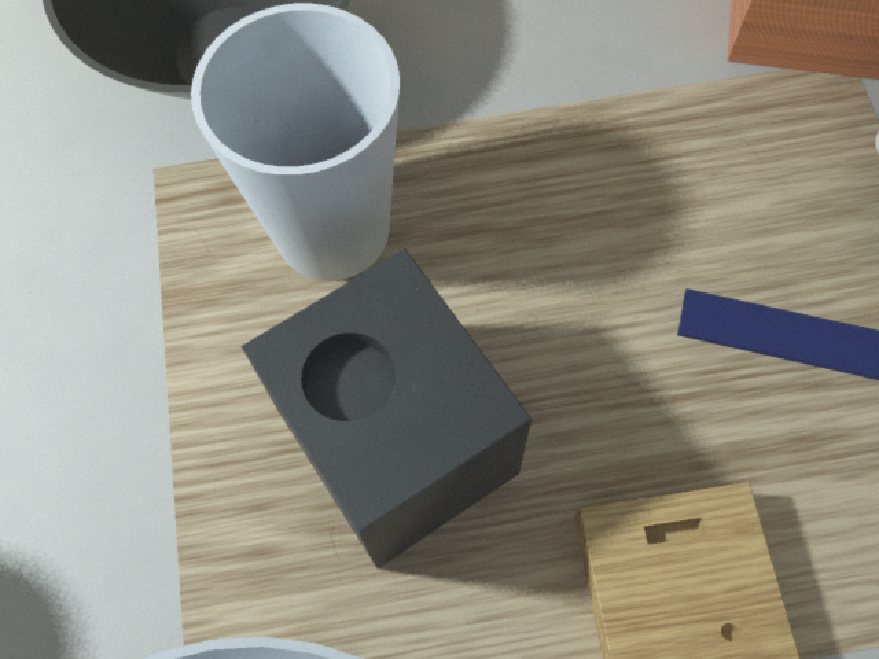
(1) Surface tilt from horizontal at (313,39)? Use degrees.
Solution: About 84 degrees.
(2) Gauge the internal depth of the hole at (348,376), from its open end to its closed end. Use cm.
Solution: About 1 centimeter.
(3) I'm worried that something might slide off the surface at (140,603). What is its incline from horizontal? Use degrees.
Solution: About 0 degrees.
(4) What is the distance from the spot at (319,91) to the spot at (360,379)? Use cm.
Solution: About 12 centimeters.
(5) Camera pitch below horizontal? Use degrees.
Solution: About 67 degrees.
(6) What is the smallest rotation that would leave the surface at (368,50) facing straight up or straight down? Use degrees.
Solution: About 84 degrees.
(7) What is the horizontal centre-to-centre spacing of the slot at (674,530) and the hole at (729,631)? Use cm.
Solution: About 4 centimeters.
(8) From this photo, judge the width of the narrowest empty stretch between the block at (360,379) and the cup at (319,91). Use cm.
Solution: About 3 centimeters.
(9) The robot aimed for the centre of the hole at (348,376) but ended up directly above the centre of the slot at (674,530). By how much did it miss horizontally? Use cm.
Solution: About 12 centimeters.
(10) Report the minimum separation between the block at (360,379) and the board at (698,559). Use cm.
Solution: About 3 centimeters.
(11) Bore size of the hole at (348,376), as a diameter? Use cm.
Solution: About 3 centimeters.
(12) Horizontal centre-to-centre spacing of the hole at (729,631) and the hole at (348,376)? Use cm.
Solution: About 15 centimeters.
